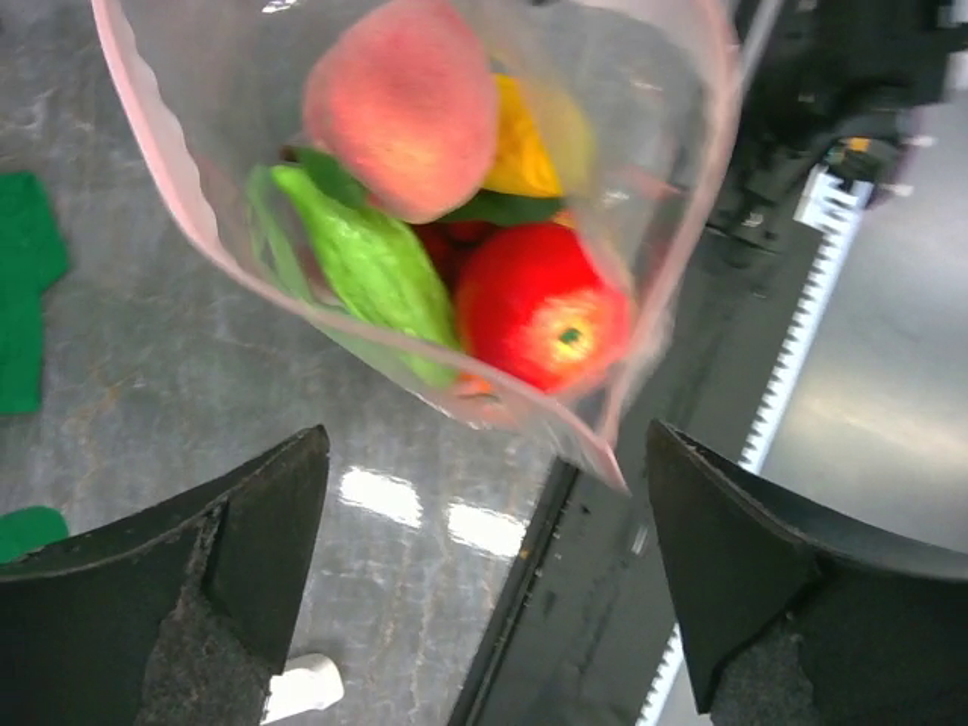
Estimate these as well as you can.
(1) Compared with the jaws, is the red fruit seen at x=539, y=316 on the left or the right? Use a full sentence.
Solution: With respect to the fingers, the red fruit seen at x=539, y=316 is located on the right.
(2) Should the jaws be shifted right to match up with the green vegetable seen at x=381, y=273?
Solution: Nope
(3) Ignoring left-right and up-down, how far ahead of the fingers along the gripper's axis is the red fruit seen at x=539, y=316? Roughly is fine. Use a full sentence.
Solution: For the fingertips to be even with the red fruit seen at x=539, y=316, the arm must advance 0.09 m.
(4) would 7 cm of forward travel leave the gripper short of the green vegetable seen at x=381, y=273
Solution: Yep
